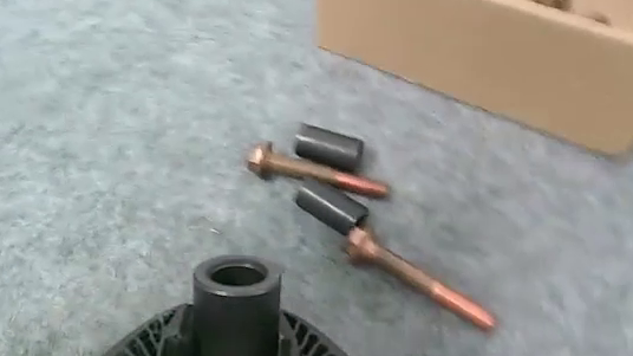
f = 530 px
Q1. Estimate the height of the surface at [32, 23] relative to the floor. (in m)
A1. 0.000 metres

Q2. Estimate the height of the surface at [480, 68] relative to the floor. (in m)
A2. 0.028 metres

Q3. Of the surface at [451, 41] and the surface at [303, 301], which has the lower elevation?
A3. the surface at [303, 301]

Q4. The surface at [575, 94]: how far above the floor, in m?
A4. 0.032 metres

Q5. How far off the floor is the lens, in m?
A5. 0.236 metres

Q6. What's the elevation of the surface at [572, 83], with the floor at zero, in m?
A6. 0.038 metres

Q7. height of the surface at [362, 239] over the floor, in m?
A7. 0.017 metres

